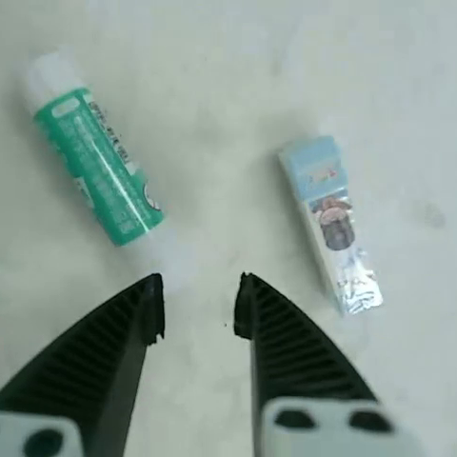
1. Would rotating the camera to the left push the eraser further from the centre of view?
yes
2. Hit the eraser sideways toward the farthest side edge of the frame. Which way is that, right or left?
left
